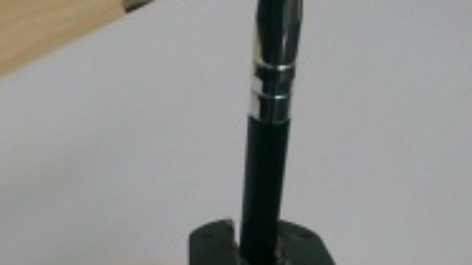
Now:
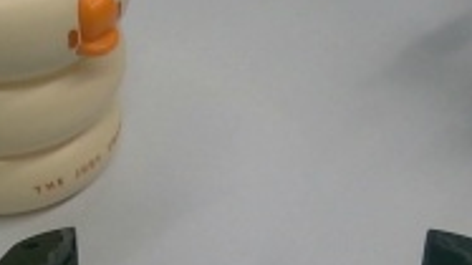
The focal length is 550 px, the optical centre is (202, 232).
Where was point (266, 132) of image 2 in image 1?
out of view
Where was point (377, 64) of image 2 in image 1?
out of view
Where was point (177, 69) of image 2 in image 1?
out of view
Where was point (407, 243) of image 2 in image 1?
out of view
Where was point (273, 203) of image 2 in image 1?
out of view
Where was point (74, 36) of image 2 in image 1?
out of view
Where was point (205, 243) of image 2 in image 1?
out of view
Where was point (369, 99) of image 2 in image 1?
out of view
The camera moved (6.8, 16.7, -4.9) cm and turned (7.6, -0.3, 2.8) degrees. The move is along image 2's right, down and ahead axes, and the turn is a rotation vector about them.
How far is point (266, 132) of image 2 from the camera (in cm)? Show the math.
In image 1: out of view, so can't triangulate
Estimated depth: about 28.6 cm
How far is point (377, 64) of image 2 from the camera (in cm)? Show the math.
In image 1: out of view, so can't triangulate
Estimated depth: about 34.4 cm
